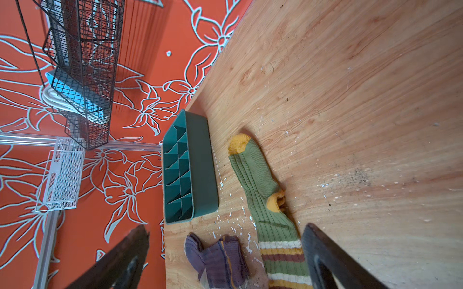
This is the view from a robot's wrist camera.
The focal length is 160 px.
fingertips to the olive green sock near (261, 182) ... 0.252 m.
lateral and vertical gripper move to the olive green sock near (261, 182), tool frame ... Right: 0.075 m; down: 0.135 m.
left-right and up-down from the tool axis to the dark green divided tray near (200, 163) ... Left: 0.067 m; down: 0.173 m.
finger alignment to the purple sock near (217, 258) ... Left: 0.019 m; down: 0.359 m.
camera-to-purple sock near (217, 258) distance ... 0.421 m.
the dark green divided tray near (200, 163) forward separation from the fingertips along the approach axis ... 0.321 m.
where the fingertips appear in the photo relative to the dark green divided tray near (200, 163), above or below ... Below.
